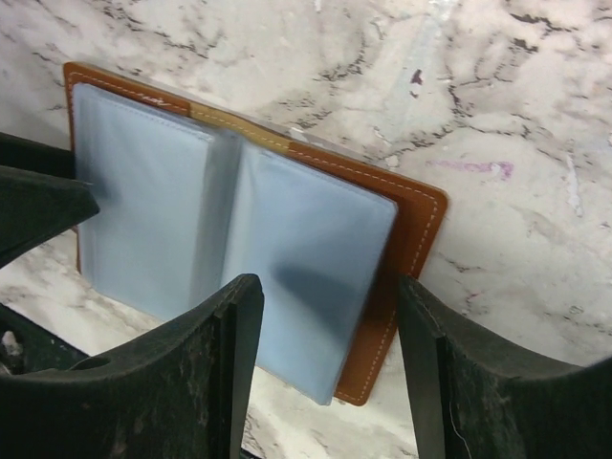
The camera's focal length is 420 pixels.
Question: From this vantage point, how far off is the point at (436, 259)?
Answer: I'd say 0.144 metres.

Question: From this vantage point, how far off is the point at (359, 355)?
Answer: I'd say 0.173 metres.

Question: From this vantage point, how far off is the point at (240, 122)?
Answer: I'd say 0.157 metres.

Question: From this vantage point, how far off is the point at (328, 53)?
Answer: I'd say 0.135 metres.

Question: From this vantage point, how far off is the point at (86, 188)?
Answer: I'd say 0.163 metres.

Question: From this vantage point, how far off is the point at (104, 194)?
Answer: I'd say 0.179 metres.

